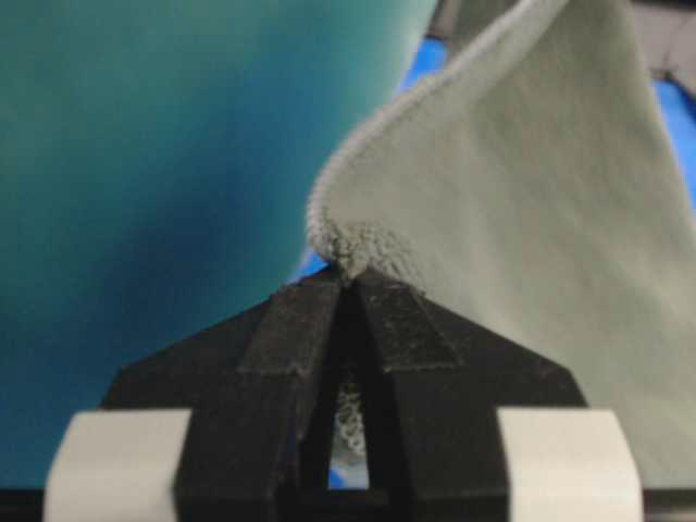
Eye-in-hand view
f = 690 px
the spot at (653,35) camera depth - 0.729 meters
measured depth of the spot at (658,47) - 0.718 meters
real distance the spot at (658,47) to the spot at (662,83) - 0.048 meters
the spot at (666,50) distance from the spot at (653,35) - 0.028 meters
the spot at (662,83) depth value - 0.697 meters
